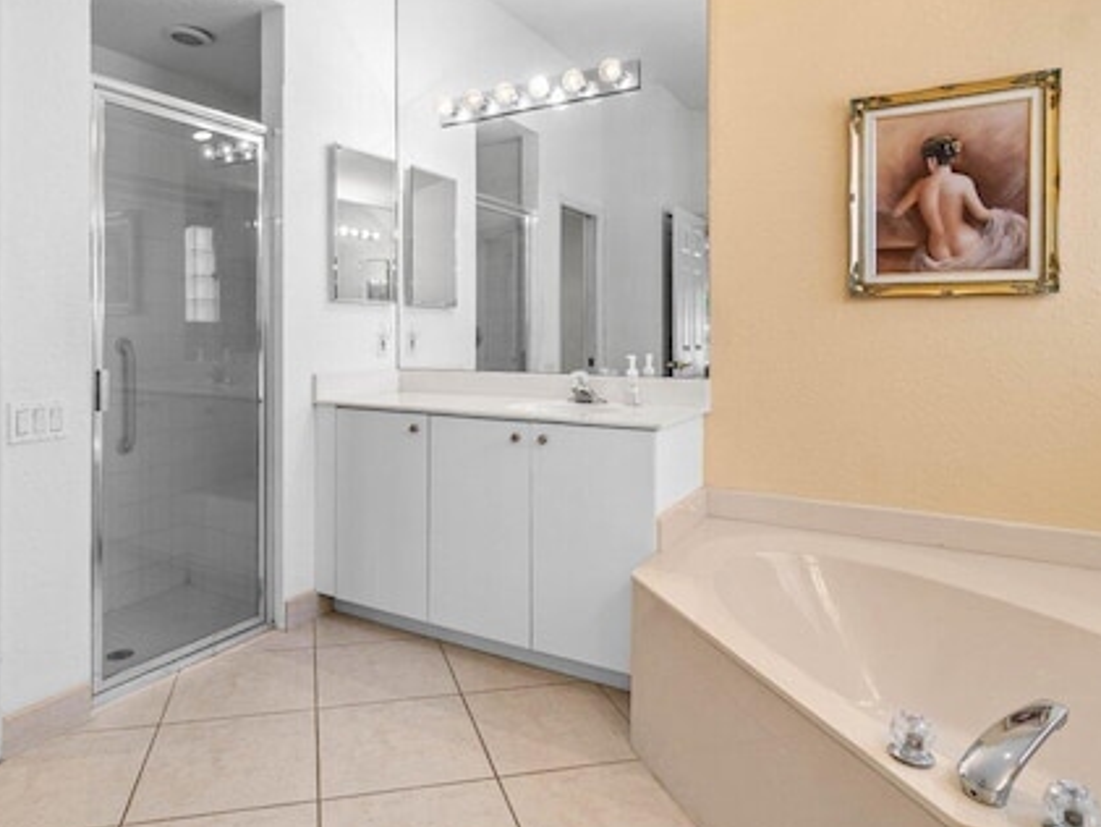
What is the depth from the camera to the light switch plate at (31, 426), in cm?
198.2
